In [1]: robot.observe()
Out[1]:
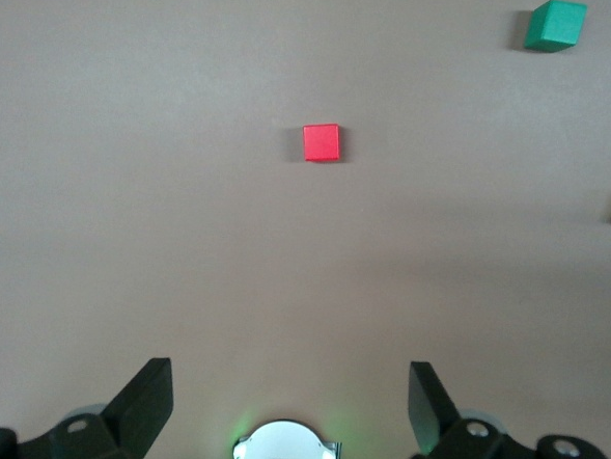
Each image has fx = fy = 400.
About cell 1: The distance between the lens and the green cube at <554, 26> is 52.6 cm.
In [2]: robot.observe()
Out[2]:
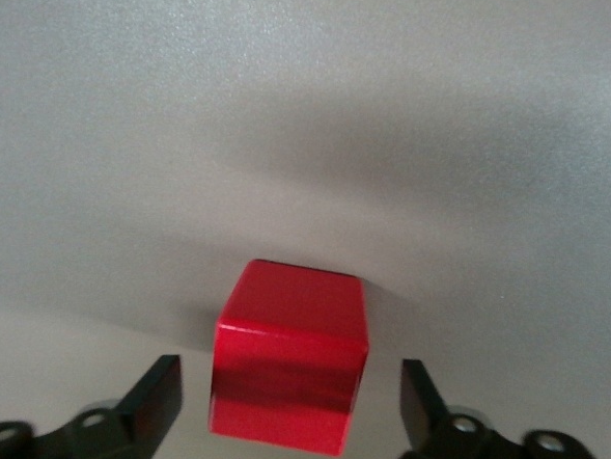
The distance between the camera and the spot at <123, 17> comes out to 14.5 cm.
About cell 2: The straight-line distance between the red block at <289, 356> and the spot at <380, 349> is 6.7 cm.
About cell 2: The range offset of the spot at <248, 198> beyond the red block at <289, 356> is 3.6 cm.
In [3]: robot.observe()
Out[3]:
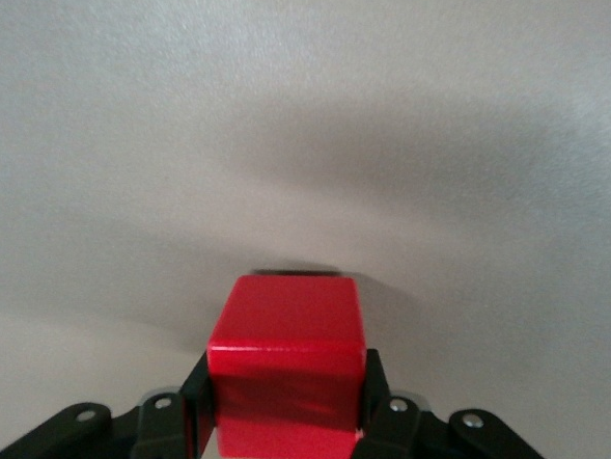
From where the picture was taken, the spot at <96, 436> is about 10.5 cm away.
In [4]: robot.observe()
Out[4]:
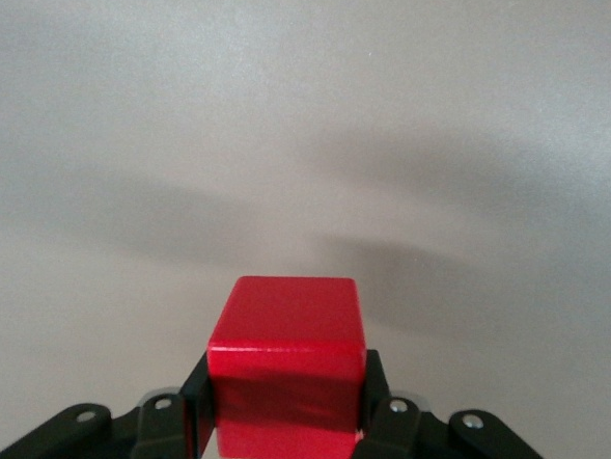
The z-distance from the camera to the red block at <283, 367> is 12.2 cm.
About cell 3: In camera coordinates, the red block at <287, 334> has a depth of 12.6 cm.
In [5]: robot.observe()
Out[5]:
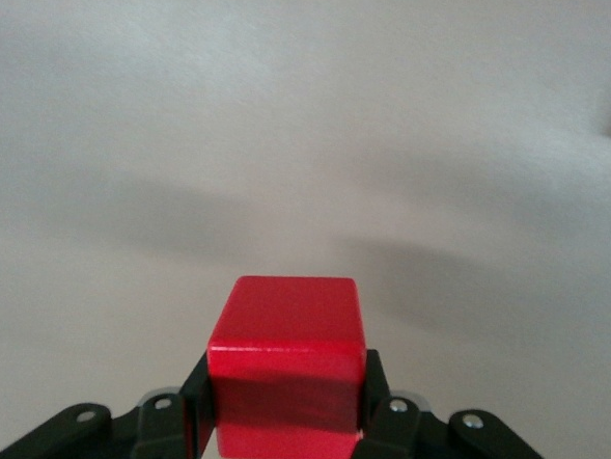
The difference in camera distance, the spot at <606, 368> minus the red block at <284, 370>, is 18.0 cm.
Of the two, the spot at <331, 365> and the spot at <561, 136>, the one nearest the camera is the spot at <331, 365>.
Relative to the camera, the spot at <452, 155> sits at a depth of 27.5 cm.
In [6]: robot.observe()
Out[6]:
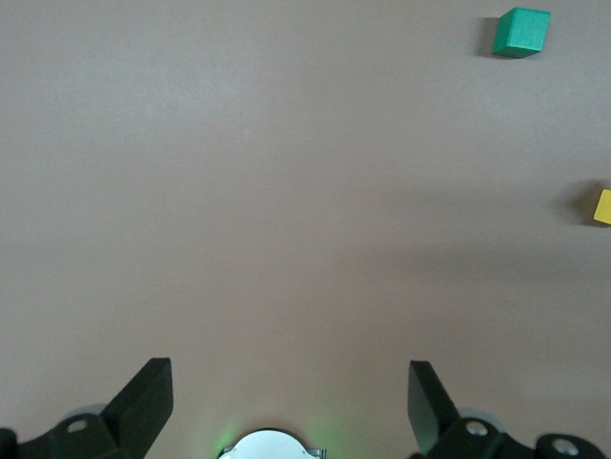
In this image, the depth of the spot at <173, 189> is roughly 63.7 cm.
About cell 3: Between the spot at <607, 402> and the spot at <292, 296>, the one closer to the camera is the spot at <292, 296>.
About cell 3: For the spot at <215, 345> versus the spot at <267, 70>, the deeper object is the spot at <267, 70>.
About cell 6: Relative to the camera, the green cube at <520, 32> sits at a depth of 53.3 cm.
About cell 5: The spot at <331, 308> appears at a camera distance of 14.3 cm.
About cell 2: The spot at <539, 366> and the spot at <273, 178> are 14.3 cm apart.
